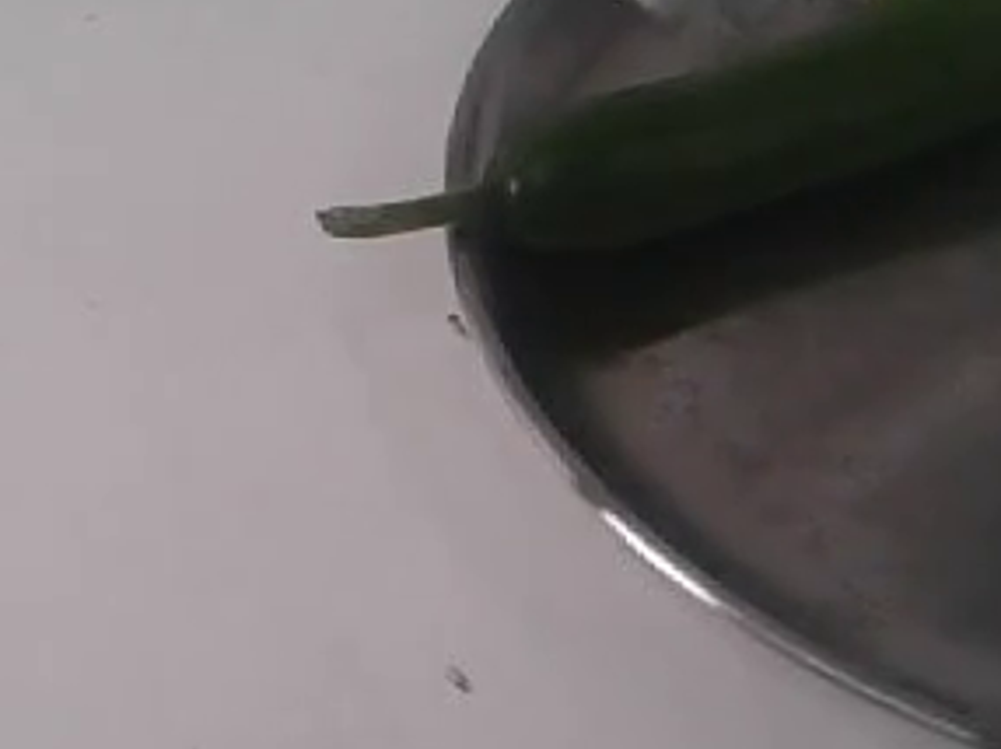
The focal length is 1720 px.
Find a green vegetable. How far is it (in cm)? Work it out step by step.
Position in the image: (950, 57)
Edge pixels: (718, 70), (763, 199)
Size in the image = sqrt((763 - 718)**2 + (199 - 70)**2) = 137 px
Physical size ~ 2.3 cm
Depth = focal length * physical size / size in the image = 1720 * 2.3 / 137 = 28.9 cm
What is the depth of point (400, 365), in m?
0.287
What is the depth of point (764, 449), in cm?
27.1
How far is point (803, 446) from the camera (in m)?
0.271
